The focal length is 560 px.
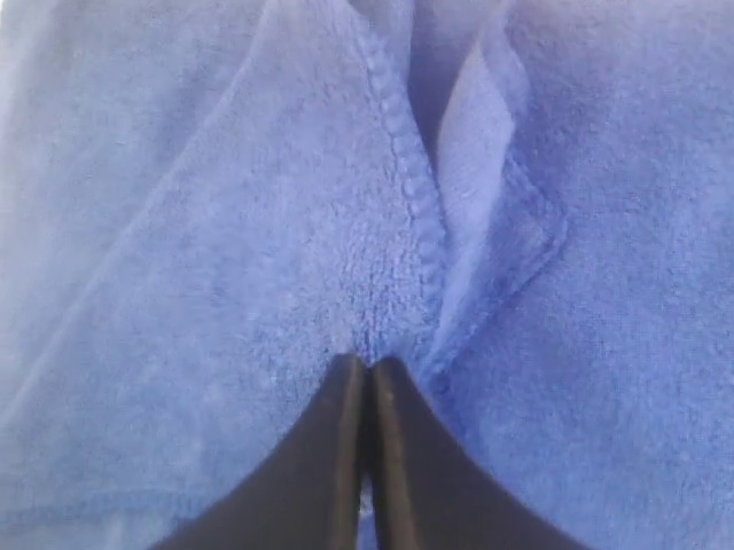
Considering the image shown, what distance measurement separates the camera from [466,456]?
0.264 ft

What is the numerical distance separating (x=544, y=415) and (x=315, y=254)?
6.9 centimetres

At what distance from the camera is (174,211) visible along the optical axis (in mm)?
172

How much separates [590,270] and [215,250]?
102 millimetres

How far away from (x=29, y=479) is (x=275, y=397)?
0.323ft

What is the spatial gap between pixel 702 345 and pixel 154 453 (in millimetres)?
148

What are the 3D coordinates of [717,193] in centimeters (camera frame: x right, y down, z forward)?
(7.4, -1.2, 12.1)

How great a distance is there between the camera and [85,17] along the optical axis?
7.56 inches

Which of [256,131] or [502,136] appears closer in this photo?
[502,136]

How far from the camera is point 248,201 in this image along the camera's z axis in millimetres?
162

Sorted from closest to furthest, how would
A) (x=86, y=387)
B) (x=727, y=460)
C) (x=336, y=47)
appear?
1. (x=727, y=460)
2. (x=336, y=47)
3. (x=86, y=387)

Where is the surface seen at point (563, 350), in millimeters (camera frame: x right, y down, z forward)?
(45, 23, 130)

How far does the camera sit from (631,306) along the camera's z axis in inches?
4.95

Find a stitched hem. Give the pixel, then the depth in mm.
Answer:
(413, 185), 140 mm

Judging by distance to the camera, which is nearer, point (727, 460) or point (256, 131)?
point (727, 460)

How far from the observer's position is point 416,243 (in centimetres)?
13.8

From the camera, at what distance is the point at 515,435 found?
13.3cm

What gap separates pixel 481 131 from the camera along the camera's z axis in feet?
0.441
